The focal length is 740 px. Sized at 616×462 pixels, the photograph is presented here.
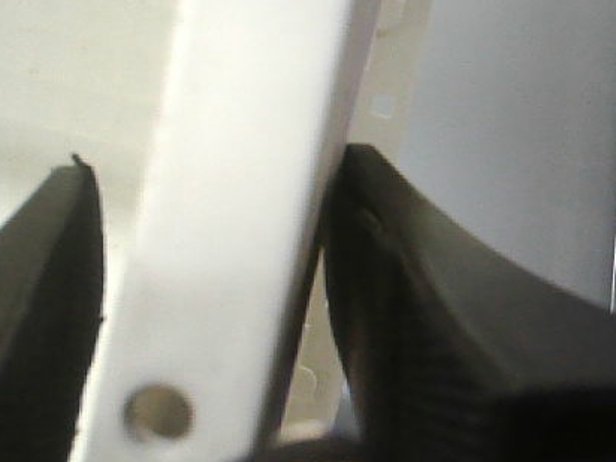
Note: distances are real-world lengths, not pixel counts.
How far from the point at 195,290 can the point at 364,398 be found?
0.031m

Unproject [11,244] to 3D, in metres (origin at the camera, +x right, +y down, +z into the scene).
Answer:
(-0.035, 0.001, 0.093)

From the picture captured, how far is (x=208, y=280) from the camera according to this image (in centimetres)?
8.5

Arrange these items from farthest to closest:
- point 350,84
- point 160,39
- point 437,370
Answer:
point 160,39, point 350,84, point 437,370

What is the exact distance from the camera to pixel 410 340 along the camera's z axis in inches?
3.14

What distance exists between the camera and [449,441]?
6.5 cm

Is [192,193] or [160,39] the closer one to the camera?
[192,193]

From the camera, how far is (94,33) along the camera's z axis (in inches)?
11.76

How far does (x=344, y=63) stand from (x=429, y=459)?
47mm

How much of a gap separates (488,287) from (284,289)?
0.024 metres

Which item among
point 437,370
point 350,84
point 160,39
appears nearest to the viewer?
point 437,370

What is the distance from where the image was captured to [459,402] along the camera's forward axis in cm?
6.2

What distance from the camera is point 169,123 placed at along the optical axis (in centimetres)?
8.6

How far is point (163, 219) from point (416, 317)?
1.21 inches

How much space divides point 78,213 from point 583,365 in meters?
0.070

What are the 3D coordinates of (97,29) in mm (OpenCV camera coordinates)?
(-83, -80, 299)

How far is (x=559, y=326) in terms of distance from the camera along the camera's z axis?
67 mm

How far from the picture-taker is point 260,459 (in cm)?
6.6

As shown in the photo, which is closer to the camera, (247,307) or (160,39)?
(247,307)

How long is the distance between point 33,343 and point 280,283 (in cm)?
2.7

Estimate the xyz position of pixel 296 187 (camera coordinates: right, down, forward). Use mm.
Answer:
(-1, -5, 88)

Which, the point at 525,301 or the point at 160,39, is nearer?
the point at 525,301

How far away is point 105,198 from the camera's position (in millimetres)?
307
